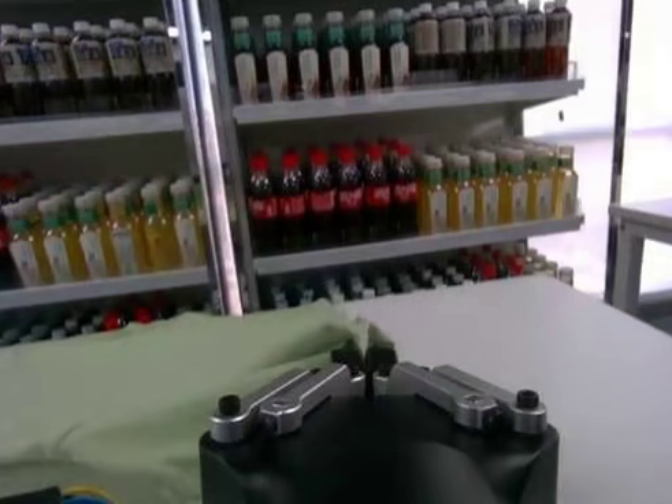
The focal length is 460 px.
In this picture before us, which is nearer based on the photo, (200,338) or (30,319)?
(200,338)

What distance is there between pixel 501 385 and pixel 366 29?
3.132 feet

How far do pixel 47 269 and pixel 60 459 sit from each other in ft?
2.880

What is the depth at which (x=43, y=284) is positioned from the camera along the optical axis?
107.8cm

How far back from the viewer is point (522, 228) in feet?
3.833

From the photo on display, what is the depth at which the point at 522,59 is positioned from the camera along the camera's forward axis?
1150 mm

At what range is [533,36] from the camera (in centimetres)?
112.9

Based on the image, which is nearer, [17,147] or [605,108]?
[17,147]

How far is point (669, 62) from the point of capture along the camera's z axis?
5.780 ft

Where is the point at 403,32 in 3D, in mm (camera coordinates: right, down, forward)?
(163, -532, 1096)

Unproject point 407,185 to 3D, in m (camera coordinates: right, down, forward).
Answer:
(0.179, -0.166, 1.135)

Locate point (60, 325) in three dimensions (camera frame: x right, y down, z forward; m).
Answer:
(-0.744, 0.199, 1.247)

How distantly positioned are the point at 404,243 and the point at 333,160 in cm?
29.3

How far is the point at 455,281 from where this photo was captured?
1237mm

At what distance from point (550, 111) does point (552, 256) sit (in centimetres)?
53.7

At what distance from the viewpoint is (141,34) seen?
3.424 feet

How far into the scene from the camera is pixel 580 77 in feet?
3.788

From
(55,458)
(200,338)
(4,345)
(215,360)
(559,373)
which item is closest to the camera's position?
(55,458)

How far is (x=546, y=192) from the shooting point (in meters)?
1.180

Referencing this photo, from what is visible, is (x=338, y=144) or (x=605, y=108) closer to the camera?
(x=338, y=144)

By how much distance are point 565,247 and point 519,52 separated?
2.873 feet

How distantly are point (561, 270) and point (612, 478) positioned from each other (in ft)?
3.488

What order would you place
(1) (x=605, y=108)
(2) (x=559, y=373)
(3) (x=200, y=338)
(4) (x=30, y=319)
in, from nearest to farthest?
(2) (x=559, y=373), (3) (x=200, y=338), (4) (x=30, y=319), (1) (x=605, y=108)
